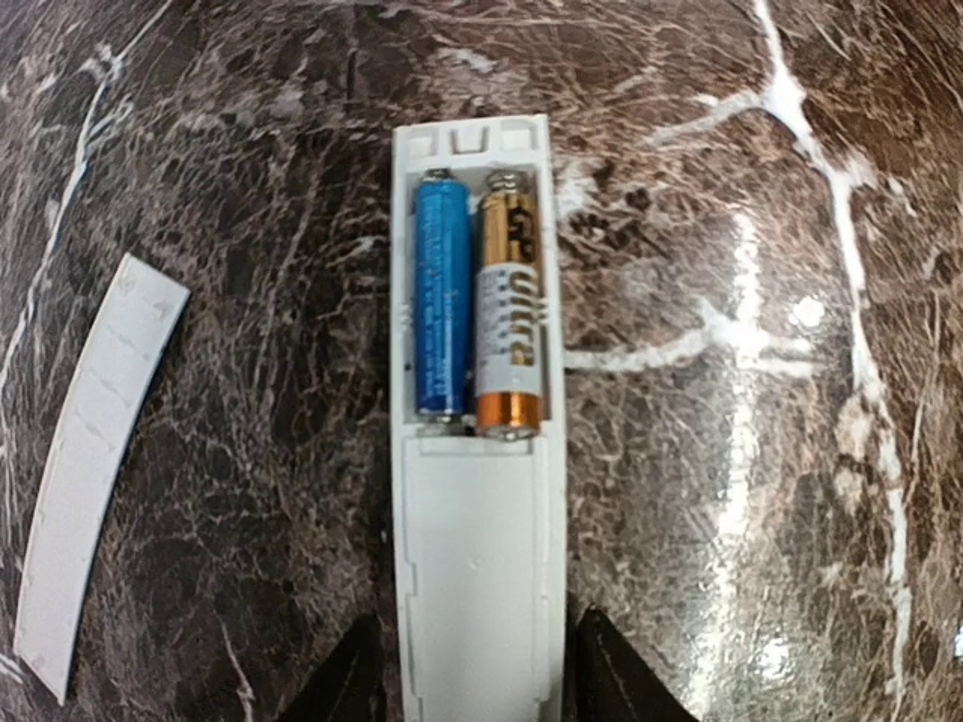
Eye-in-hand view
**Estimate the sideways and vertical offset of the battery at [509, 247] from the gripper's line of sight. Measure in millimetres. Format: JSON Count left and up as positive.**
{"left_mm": -4, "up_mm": 70}

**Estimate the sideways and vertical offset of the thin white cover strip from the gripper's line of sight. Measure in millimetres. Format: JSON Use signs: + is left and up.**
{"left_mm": 89, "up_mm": 52}

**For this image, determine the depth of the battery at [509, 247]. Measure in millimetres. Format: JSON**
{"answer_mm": 84}

